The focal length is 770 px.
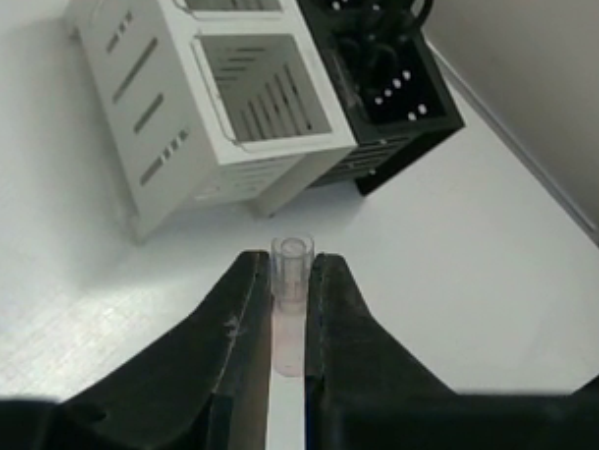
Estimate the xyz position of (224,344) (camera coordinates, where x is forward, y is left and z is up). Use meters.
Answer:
(0.098, 0.009, -0.015)

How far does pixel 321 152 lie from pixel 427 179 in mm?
247

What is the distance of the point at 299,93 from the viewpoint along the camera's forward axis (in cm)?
50.6

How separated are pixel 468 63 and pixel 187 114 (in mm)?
482

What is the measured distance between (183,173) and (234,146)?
0.04 m

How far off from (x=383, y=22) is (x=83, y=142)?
0.23 meters

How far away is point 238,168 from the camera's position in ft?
1.49

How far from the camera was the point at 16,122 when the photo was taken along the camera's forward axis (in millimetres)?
517

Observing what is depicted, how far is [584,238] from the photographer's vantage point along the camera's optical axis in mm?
793

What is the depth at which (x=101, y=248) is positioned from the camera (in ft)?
1.69

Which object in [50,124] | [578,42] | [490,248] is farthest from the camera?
[578,42]

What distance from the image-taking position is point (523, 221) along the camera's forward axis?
29.66 inches

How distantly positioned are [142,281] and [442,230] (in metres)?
0.29

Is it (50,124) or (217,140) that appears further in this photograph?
(50,124)

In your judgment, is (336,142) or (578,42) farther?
(578,42)

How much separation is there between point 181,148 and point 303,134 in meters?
0.09

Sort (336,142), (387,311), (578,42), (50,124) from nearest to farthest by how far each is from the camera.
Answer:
(336,142) < (50,124) < (387,311) < (578,42)

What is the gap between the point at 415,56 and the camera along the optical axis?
1.836 feet

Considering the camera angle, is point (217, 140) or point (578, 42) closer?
point (217, 140)

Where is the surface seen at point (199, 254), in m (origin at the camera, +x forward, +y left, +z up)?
(0.551, 0.071, -0.021)

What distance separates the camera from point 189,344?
9.8cm

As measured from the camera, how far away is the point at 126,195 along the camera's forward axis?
1.767 ft

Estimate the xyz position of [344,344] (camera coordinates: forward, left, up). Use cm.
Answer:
(9.7, -0.6, -1.5)
